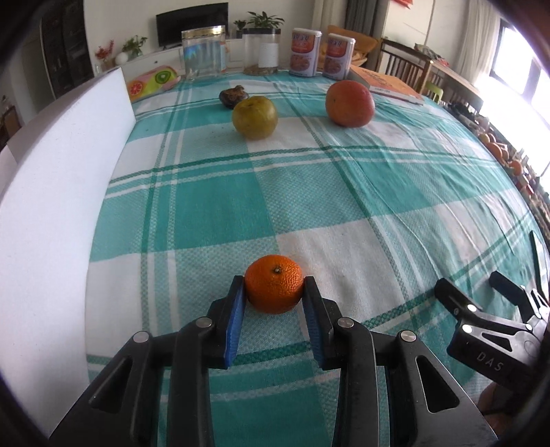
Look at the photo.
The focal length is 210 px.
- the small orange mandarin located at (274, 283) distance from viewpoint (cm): 10
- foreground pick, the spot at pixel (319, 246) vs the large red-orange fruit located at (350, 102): spot at pixel (319, 246)
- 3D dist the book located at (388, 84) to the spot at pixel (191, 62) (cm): 47
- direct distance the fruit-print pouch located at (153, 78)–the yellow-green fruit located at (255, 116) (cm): 31
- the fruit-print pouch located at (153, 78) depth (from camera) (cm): 30
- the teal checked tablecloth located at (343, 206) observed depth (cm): 17
